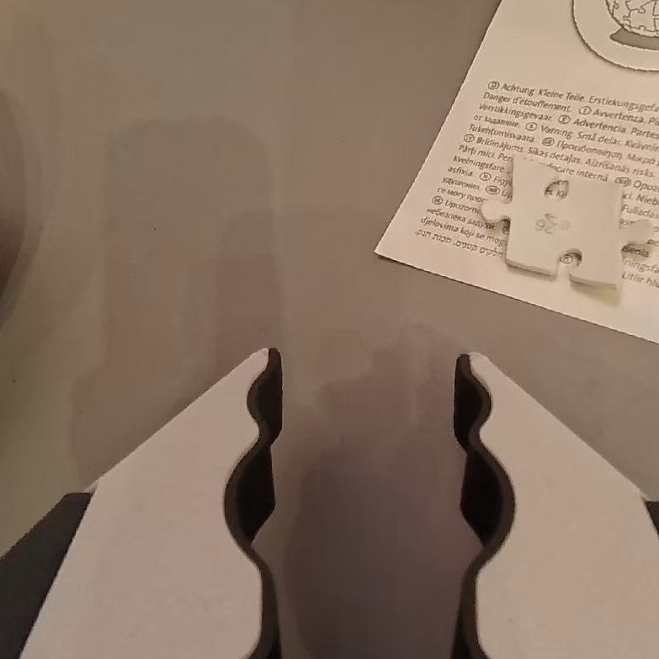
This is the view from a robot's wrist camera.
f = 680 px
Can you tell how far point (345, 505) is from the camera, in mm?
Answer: 154
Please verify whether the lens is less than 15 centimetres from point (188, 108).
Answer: no
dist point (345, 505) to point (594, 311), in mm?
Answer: 72
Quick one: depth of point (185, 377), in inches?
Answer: 7.4
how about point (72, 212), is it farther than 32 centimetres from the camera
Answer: no
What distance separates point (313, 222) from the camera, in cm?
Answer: 19.2
